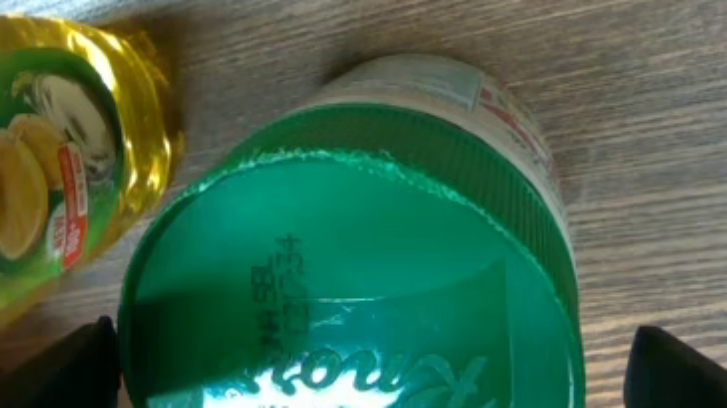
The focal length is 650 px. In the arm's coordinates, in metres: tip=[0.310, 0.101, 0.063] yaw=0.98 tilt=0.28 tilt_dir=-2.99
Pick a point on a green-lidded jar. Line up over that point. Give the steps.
Green-lidded jar: at (347, 331)
Where the gripper would land: (370, 356)
Error right in the picture ≈ 0.000 m
Error up in the picture ≈ 0.009 m
Picture right, in the arm's axes = (cos(yaw), sin(yaw)) = (cos(0.98), sin(0.98)) = (0.557, 0.830)
Picture up, in the arm's axes = (-sin(yaw), cos(yaw)) = (-0.830, 0.557)
Move = error right × picture right + error up × picture up = 0.000 × (0.557, 0.830) + 0.009 × (-0.830, 0.557) = (-0.007, 0.005) m
Goal = tip + move = (0.310, 0.101) + (-0.007, 0.005) = (0.303, 0.106) m
Distance to move = √((-0.007)² + 0.005²) = 0.009 m
Lined up before the move (within 0.02 m)? 0.009 < 0.02, so yes
